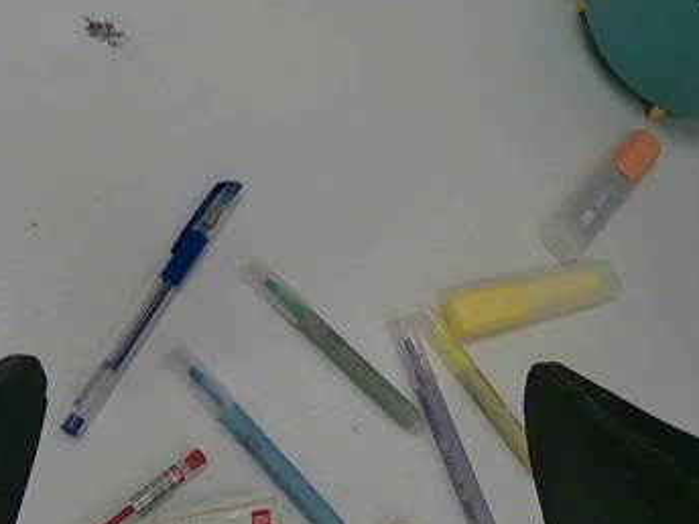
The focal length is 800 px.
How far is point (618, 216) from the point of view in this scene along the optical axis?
0.501 metres

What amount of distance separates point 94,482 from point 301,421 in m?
0.099

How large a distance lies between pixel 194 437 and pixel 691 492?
29.7 centimetres

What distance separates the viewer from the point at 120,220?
38.2 centimetres

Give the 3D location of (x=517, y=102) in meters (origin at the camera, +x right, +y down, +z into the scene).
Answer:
(0.104, -0.099, 0.504)

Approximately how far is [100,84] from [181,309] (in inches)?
5.00

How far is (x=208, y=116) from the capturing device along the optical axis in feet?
1.379

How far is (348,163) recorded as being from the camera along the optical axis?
1.449ft

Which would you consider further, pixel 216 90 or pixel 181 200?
pixel 216 90

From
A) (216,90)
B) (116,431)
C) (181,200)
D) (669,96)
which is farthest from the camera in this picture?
(669,96)

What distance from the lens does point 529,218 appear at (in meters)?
0.474

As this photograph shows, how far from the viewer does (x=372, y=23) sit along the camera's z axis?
0.485 meters

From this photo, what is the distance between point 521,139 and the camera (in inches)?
19.48

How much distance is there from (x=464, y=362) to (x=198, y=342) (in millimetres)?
138

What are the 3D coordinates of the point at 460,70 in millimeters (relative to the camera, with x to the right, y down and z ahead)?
(68, -118, 497)

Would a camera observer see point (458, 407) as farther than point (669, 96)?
No

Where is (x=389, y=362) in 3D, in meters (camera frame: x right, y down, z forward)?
(0.020, 0.051, 0.407)

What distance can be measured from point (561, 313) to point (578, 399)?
0.348 metres

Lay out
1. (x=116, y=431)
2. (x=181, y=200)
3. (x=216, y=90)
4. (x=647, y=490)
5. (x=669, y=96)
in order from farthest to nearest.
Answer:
(x=669, y=96), (x=216, y=90), (x=181, y=200), (x=116, y=431), (x=647, y=490)

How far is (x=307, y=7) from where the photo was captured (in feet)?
1.546

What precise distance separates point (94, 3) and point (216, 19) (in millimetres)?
66

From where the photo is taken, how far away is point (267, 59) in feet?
1.468
